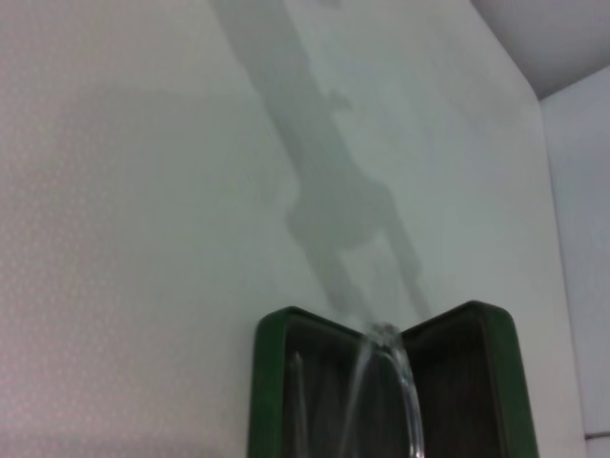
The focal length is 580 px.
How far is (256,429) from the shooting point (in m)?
0.202

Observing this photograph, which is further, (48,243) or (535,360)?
(535,360)

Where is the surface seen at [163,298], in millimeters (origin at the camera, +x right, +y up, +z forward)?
(-50, -23, 196)

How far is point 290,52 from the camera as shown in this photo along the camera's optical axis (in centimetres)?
30.6

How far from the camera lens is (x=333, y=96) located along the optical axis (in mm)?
324

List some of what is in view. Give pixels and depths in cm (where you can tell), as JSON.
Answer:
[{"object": "clear glasses", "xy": [393, 382]}, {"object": "case", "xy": [270, 382], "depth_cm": 20.8}]

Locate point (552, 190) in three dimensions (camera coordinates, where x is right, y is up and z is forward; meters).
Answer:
(0.233, 0.039, 0.564)

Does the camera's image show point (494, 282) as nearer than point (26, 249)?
No

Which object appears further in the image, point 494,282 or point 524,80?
point 524,80

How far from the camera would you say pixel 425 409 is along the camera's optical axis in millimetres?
233

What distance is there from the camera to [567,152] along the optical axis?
0.569 m

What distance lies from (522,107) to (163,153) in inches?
19.07

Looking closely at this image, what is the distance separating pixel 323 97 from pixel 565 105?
385 mm

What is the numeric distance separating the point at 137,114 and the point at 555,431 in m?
0.347

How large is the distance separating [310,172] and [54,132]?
5.05 inches

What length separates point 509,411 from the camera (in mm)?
199

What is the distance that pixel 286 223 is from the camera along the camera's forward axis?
0.846ft

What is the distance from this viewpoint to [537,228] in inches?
19.92
